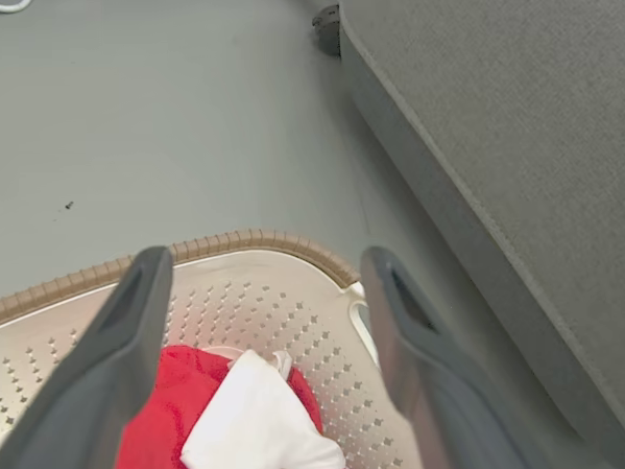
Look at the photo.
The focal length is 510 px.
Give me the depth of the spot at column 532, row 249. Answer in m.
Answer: 0.40 m.
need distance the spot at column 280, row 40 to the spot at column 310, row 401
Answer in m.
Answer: 0.47 m.
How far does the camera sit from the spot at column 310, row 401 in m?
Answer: 0.37 m.
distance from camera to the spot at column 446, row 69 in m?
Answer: 0.42 m.
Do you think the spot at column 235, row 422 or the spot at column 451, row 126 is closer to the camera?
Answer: The spot at column 235, row 422.
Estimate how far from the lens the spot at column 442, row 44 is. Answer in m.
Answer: 0.42 m.
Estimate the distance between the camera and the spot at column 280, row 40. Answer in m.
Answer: 0.66 m.
